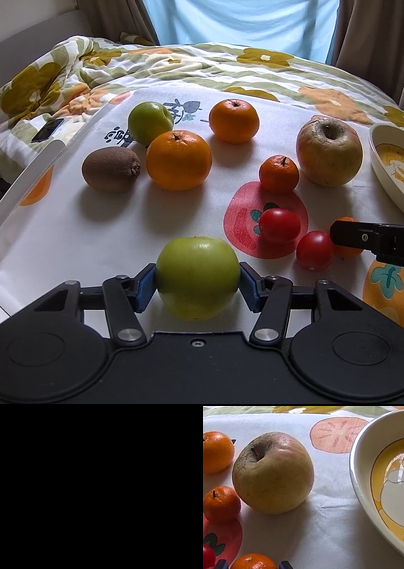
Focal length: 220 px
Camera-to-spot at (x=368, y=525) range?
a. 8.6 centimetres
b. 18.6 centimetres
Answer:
b.
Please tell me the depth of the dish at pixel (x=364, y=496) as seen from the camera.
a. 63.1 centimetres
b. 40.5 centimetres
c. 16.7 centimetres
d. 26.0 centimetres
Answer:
c.
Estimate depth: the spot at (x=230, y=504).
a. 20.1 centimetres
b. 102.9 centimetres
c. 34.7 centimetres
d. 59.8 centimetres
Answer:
a.
